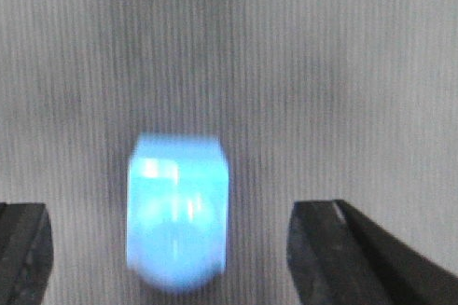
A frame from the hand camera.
**Question:** camera to the blurred blue block distance pls
(in metres) Roughly is fine. Digits only.
**Answer:** 0.14

**Question:** Any idea how wide the blurred blue block is? (in metres) Roughly is fine. Digits only.
**Answer:** 0.03

**Question:** How long would the blurred blue block be if I held it up to a ruler? (in metres) Roughly is fine. Digits only.
**Answer:** 0.06

